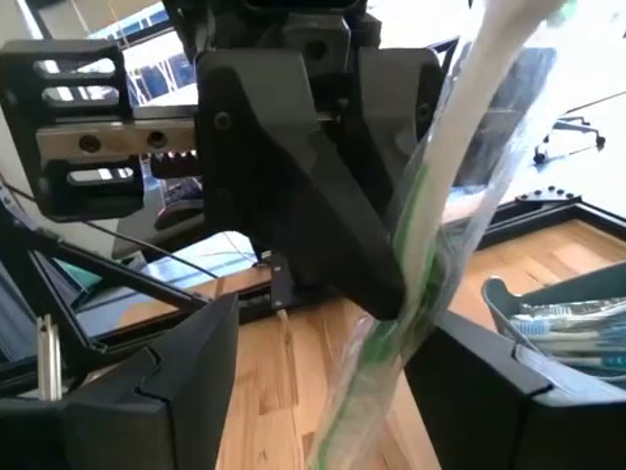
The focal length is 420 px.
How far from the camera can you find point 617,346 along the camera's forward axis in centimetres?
35.0

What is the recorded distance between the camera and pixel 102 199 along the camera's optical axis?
14.3 cm

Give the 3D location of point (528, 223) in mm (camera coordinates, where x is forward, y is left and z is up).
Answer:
(590, -291, 15)

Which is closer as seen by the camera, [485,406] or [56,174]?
[485,406]

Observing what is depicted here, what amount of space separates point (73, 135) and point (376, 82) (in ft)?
0.305

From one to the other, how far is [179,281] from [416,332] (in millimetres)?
768

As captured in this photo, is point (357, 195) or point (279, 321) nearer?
point (357, 195)

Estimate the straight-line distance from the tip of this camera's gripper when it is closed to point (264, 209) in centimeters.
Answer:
3.6

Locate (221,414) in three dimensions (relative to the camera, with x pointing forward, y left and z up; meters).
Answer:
(0.087, 0.019, -0.038)

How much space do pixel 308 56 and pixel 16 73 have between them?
0.296ft

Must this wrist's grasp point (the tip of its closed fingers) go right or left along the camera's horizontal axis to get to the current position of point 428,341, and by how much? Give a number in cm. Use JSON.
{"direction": "right", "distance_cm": 2.1}

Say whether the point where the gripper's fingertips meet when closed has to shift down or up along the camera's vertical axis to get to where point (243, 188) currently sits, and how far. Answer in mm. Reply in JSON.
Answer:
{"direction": "up", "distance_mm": 33}

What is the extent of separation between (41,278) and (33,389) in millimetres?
227

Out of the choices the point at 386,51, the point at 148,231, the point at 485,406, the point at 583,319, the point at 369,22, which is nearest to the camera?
the point at 485,406

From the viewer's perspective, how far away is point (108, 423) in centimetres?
4.0

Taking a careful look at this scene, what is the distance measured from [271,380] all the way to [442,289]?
0.420m

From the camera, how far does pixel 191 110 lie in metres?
0.141

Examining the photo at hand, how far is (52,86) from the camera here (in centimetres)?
12.0

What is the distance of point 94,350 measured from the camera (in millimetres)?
591

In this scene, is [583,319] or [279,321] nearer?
[583,319]

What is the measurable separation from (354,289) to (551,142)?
3628 mm

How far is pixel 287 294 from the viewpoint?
23.47 inches

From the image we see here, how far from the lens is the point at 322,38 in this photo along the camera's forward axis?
0.144 metres

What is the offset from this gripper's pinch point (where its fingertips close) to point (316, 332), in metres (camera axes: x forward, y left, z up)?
(0.422, -0.001, -0.103)

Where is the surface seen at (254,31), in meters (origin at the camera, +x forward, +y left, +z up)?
(0.147, 0.021, 0.072)

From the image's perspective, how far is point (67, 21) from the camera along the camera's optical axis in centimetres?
304.5

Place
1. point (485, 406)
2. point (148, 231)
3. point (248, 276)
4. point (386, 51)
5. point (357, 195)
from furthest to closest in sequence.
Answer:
point (148, 231)
point (248, 276)
point (386, 51)
point (357, 195)
point (485, 406)
